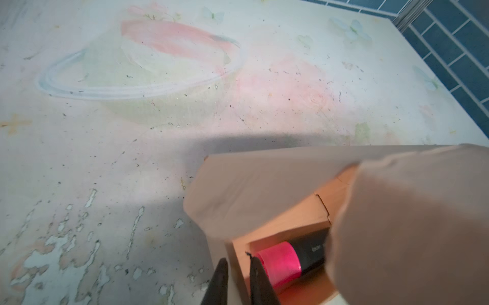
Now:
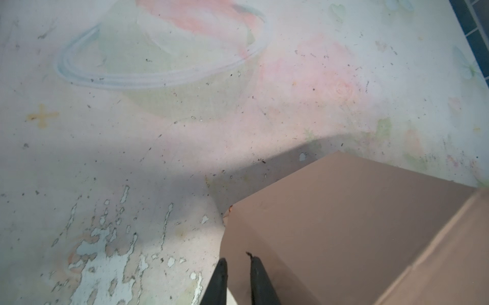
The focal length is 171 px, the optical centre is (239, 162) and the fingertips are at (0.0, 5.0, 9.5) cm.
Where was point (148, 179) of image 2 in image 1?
[119, 182]
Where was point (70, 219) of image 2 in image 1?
[24, 227]
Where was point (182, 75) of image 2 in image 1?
[161, 88]
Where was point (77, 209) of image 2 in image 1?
[34, 215]
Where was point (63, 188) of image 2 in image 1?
[21, 193]
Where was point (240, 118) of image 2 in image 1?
[218, 124]
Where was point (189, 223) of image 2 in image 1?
[161, 228]
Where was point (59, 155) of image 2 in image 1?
[24, 160]
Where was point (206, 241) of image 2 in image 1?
[181, 248]
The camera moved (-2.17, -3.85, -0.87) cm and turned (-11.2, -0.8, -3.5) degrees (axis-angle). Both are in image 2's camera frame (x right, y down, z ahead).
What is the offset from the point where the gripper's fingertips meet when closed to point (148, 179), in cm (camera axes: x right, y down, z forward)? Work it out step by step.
Match in image 1: (119, 182)
Lens distortion: small
Without the rotation = (119, 182) rotated by (11.2, 0.8, 3.5) degrees = (123, 141)
Parallax in y = 141 - 179 = -38 px
Pixels from centre = 141 - 162 = -21 px
Depth = (focal length · move down - pixels from centre · move ahead) / parallax = (171 · (-3.85) - (-21) · (-0.87)) / (-38) = (-658.35 - 18.27) / (-38) = -676.62 / (-38) = 17.8 cm
Right of the camera ≈ -9.4 cm
Down from the camera ≈ 1.6 cm
From the fingertips = (right, down, depth) - fingertips = (-9.4, 1.6, 17.8) - (0.0, 5.0, 9.5) = (-9.4, -3.4, 8.3) cm
Between the fingers? no
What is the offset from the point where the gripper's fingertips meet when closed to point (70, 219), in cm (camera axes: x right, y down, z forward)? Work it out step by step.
Match in image 1: (24, 227)
Lens distortion: small
Without the rotation = (24, 227) rotated by (11.2, 0.8, 3.5) degrees = (37, 178)
Parallax in y = 178 - 219 = -41 px
Pixels from centre = 178 - 162 = 16 px
Depth = (focal length · move down - pixels from centre · move ahead) / parallax = (171 · (-3.85) - 16 · (-0.87)) / (-41) = (-658.35 - (-13.92)) / (-41) = -644.43 / (-41) = 15.7 cm
Right of the camera ≈ -15.4 cm
Down from the camera ≈ 4.8 cm
From the fingertips = (right, down, depth) - fingertips = (-15.4, 4.8, 15.7) - (0.0, 5.0, 9.5) = (-15.4, -0.2, 6.2) cm
Between the fingers? no
